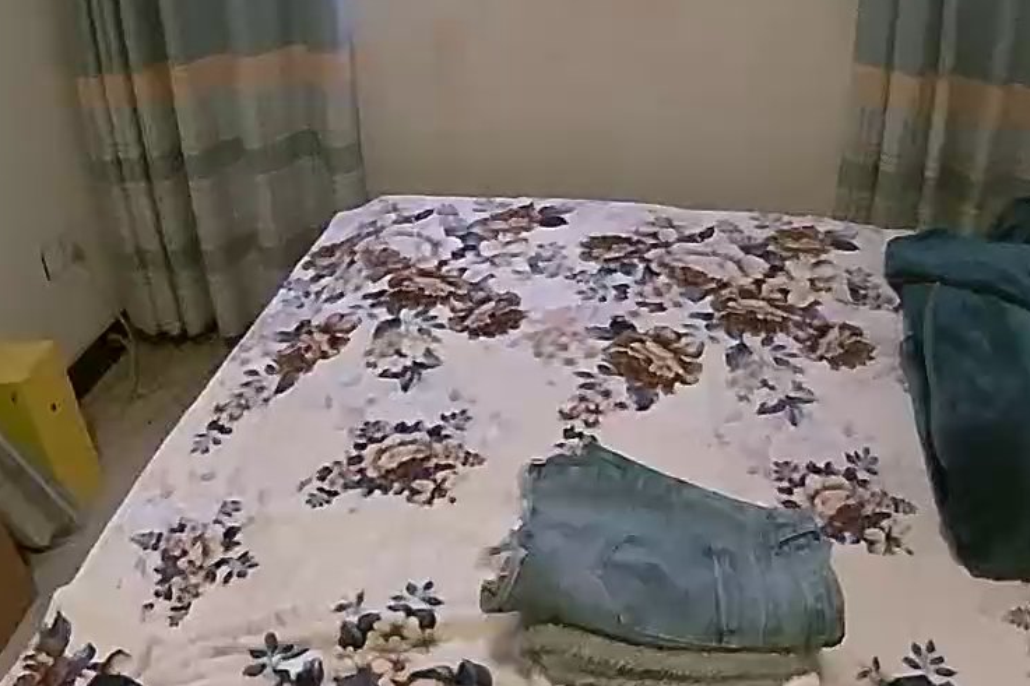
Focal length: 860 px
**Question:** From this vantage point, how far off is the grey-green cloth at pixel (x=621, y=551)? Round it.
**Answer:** 82cm

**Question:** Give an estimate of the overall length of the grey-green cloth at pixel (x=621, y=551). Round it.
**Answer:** 34cm

